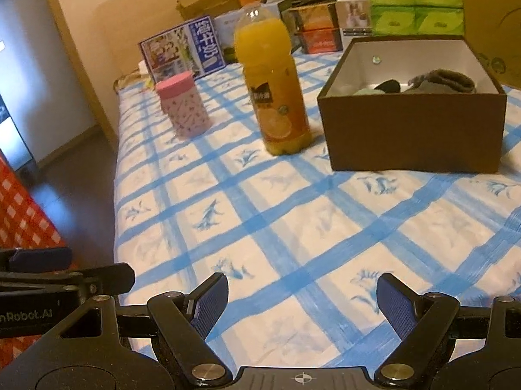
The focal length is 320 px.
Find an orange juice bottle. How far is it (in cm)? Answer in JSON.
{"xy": [261, 37], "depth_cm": 42.8}
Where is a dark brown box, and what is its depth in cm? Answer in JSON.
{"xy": [371, 132], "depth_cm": 40.8}
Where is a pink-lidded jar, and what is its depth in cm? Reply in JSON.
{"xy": [182, 105], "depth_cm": 63.5}
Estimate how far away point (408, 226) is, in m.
0.36
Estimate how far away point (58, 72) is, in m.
2.10
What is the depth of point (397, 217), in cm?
37.3
